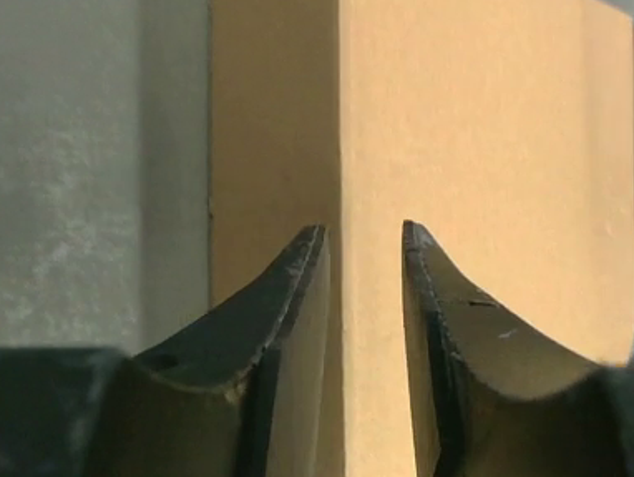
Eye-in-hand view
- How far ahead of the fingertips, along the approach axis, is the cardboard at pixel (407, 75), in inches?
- 2.9 in.
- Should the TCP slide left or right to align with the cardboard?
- Right.
